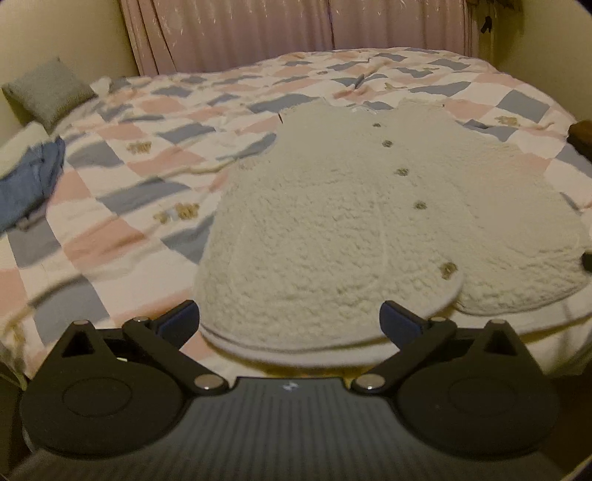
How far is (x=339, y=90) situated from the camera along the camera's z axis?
2.252 feet

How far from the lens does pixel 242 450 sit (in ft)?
0.13

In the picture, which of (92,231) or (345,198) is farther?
(92,231)

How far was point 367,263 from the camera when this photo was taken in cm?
24.2

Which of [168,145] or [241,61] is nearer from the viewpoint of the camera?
[168,145]

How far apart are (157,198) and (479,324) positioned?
0.48 m

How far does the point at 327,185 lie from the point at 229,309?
7.74 inches

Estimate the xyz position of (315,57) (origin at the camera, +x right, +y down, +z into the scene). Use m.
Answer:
(0.114, -0.820, 1.076)

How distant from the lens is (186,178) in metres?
0.48

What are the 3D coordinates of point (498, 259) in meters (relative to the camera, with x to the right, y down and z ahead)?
(0.193, 0.022, 0.203)

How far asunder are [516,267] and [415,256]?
0.345 ft

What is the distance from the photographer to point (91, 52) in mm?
1111

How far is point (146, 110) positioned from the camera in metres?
0.81

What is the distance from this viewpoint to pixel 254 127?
610 millimetres

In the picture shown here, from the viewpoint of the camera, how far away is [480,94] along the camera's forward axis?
0.56 meters

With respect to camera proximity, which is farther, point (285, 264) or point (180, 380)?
point (285, 264)

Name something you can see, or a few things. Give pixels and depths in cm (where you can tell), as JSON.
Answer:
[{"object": "bed", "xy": [148, 148], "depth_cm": 60.8}, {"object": "cream fleece buttoned vest", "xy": [333, 237], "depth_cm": 27.6}, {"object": "grey cushion", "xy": [48, 93]}, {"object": "blue denim garment", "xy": [30, 181]}]

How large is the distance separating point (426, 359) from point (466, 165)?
362 millimetres
